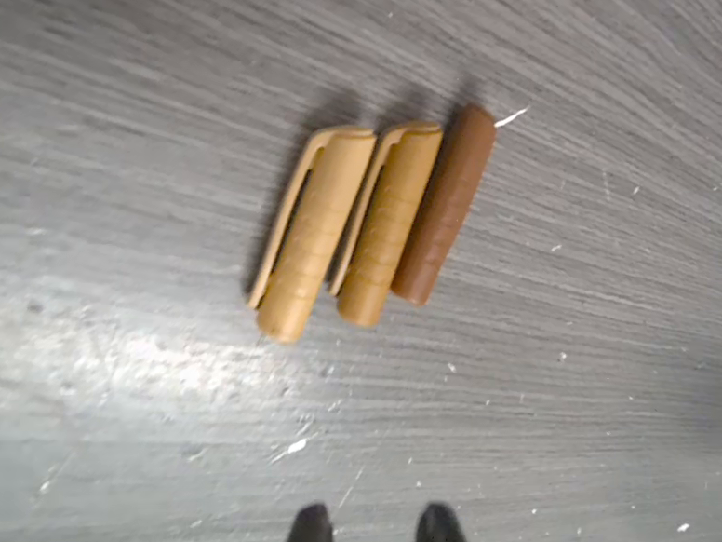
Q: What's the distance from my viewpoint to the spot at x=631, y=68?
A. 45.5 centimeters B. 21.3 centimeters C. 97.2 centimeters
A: B.
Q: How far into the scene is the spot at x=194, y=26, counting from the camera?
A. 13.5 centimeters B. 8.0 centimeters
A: A.
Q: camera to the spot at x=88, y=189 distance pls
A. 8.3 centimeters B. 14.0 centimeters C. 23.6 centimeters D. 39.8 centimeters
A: B.
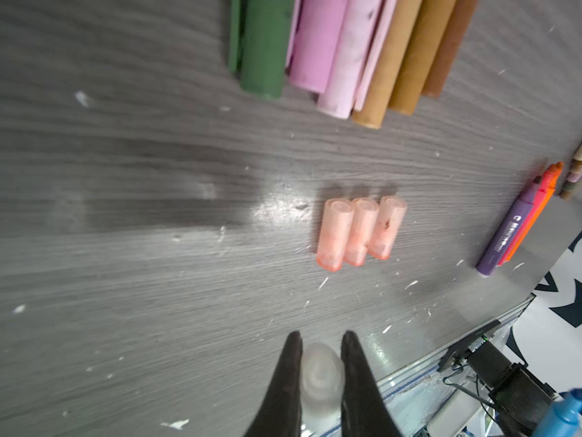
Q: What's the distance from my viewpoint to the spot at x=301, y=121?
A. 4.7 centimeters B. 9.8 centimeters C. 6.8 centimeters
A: B.
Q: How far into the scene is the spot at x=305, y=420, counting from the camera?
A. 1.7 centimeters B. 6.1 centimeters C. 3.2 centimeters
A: B.
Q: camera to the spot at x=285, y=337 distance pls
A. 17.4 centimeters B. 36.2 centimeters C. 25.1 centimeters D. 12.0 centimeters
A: A.
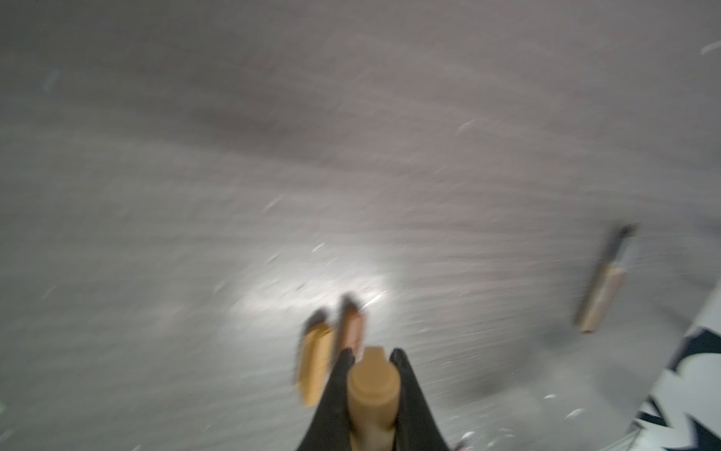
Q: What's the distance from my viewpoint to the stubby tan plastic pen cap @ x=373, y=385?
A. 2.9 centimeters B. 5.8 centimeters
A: B.
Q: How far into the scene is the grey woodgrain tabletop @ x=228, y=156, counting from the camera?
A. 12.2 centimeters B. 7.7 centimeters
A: A.
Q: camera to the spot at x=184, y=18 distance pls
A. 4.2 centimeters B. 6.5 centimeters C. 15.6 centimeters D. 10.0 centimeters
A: D.
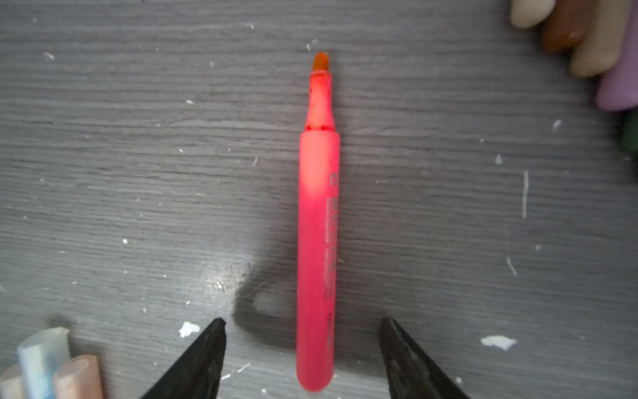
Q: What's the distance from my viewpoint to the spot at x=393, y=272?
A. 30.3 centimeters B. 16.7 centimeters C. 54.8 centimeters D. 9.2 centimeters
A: D.
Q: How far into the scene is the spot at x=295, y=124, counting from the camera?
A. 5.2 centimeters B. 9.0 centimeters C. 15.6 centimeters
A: B.
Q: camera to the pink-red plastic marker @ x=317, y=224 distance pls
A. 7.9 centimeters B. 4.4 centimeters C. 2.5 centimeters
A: A.
